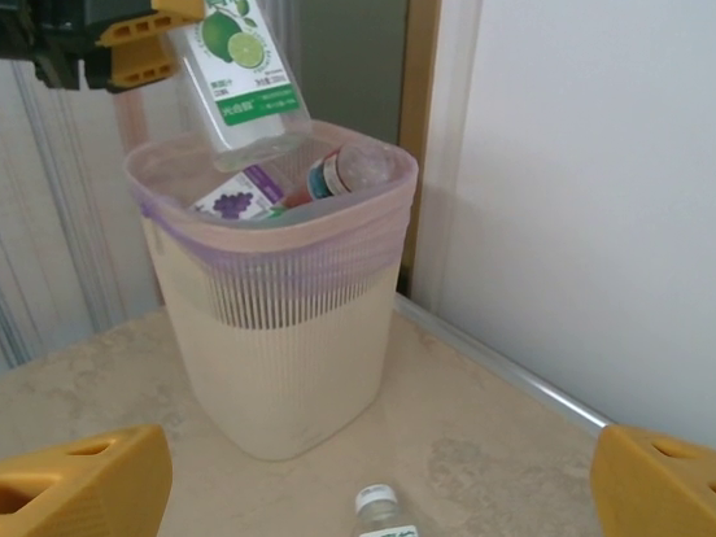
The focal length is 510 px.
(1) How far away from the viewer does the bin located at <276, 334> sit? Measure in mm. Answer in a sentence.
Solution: It's about 464 millimeters away.
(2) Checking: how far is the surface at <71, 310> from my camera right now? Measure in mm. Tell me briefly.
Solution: Somewhere near 770 millimeters.
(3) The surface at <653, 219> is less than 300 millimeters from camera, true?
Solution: no
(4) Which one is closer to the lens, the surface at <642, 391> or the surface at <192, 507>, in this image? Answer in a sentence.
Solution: That would be the surface at <192, 507>.
